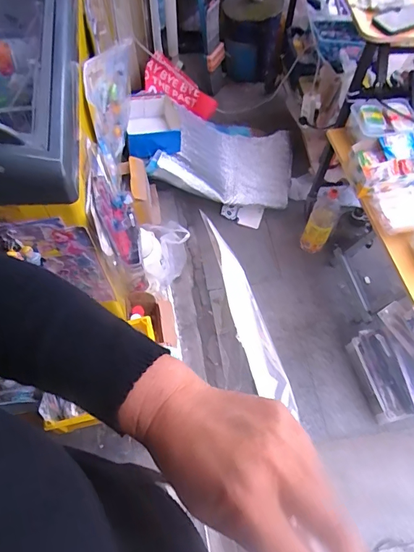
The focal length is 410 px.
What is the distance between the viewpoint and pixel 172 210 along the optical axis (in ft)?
5.324

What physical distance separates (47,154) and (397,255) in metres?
0.818

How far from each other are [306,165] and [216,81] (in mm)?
693

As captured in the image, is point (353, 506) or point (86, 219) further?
point (353, 506)

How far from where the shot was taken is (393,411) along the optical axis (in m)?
1.240

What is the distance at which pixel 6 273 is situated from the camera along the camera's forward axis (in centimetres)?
30.2

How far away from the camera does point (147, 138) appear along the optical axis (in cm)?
144.3

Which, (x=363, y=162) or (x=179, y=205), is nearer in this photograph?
(x=363, y=162)

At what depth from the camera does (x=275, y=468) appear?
0.206 m

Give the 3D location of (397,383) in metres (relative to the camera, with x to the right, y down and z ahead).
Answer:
(0.581, 0.328, 1.246)

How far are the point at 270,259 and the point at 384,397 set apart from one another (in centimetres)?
63.5

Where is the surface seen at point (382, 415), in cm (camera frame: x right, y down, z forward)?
(55.2, 43.9, 127.8)

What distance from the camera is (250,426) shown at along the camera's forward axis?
0.228m

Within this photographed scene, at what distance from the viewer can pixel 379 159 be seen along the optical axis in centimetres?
109.4

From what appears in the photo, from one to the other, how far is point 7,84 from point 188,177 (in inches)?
31.63

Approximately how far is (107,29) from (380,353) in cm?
138.2

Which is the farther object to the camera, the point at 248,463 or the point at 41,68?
the point at 41,68

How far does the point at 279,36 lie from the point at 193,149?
67.9 centimetres

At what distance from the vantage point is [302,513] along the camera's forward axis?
0.197m

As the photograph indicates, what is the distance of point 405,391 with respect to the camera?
1.224 meters

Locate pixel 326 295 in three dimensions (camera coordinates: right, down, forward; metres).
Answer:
(0.441, 0.072, 1.501)

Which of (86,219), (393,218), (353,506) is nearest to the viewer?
(86,219)

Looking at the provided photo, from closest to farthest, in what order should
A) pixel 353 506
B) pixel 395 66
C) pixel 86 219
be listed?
pixel 86 219 < pixel 353 506 < pixel 395 66
